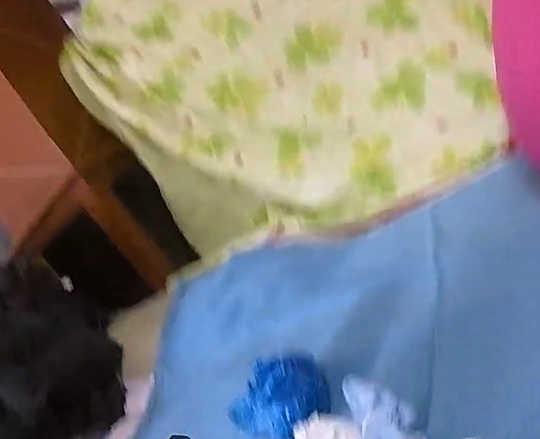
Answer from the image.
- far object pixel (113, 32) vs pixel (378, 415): pixel (113, 32)
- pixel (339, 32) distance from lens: 92 cm
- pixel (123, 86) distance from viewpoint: 112 cm
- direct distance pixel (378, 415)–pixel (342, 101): 76 cm
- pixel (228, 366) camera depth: 63 cm
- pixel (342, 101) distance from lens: 94 cm
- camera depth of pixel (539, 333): 29 cm
